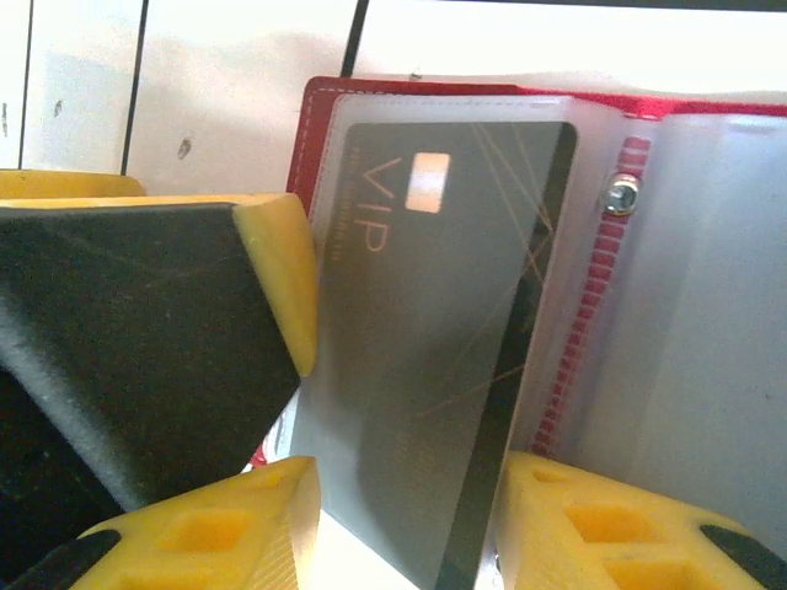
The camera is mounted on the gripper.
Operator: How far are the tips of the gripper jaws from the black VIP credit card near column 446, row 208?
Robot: 5.2 cm
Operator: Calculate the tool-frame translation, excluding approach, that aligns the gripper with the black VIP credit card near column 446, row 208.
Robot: 0.8 cm to the right and 4.8 cm up
